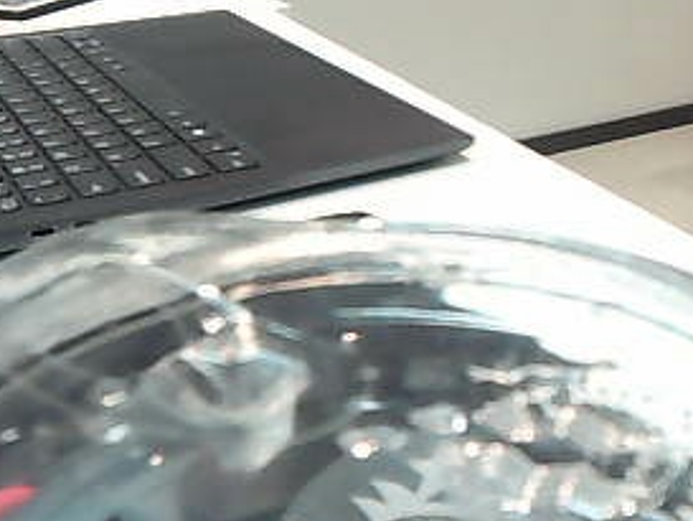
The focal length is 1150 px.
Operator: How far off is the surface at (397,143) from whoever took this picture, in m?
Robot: 0.486 m, roughly.
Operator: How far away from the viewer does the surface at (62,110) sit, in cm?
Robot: Roughly 54.2 cm from the viewpoint.
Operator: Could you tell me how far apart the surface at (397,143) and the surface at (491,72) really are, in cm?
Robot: Looks like 202.1 cm.
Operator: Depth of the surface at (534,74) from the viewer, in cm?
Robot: It's roughly 250.9 cm from the lens.
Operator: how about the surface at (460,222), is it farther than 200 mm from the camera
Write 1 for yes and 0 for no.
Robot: 1
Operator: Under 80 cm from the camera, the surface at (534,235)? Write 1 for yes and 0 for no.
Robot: 1
